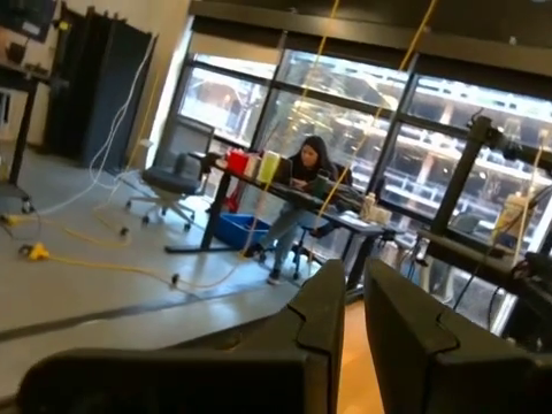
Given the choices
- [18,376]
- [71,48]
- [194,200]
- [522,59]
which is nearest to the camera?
[18,376]

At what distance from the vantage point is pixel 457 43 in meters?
3.00

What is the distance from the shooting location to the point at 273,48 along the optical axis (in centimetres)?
413.9

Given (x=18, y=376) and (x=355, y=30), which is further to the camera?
(x=355, y=30)

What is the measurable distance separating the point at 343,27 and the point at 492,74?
1.47 metres

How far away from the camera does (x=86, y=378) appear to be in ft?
0.12

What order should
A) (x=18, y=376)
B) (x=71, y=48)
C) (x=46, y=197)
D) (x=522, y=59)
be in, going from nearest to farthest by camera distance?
1. (x=18, y=376)
2. (x=522, y=59)
3. (x=46, y=197)
4. (x=71, y=48)

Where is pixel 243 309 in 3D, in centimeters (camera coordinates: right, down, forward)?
(-20.8, 66.9, 244.0)

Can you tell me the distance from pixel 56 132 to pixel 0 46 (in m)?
2.07

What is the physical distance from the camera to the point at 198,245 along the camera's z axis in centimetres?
325.7

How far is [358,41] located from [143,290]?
289.9cm

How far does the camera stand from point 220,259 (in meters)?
3.14

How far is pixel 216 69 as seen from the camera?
4558 millimetres

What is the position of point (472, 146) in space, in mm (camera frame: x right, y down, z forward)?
(607, -187, 1101)

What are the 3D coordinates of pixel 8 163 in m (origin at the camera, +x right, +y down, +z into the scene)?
(-2.069, -0.334, 3.069)

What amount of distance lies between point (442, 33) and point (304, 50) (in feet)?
4.74

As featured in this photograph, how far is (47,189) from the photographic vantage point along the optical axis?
3.39m

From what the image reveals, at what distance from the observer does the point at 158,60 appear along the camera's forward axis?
4559 mm

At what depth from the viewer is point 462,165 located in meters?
1.12

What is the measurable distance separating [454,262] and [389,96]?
9.093 ft

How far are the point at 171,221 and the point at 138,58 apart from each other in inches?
82.06

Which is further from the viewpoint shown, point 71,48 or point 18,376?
point 71,48

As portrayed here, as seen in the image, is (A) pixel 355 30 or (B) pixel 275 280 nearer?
(B) pixel 275 280
